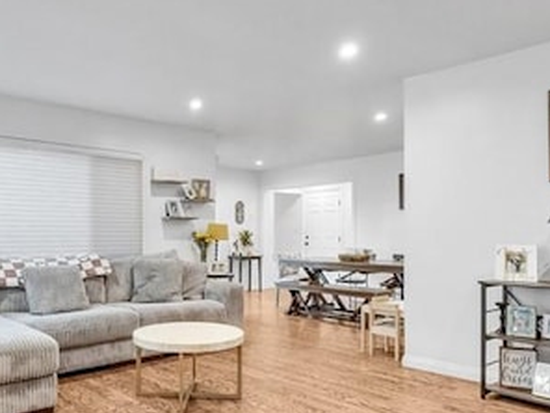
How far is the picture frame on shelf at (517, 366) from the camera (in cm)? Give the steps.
Opposite edges: (517, 348), (517, 389)
Physical span: about 27.8 cm
Apparent span = 389 - 348 = 41 px
Focal length: about 480 px
Distance = focal length * physical span / apparent span = 480 * 27.8 / 41 = 325.5 cm
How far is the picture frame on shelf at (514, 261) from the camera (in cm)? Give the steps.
Opposite edges: (495, 263), (538, 263)
Physical span: about 29.1 cm
Apparent span = 538 - 495 = 43 px
Distance = focal length * physical span / apparent span = 480 * 29.1 / 43 = 324.8 cm
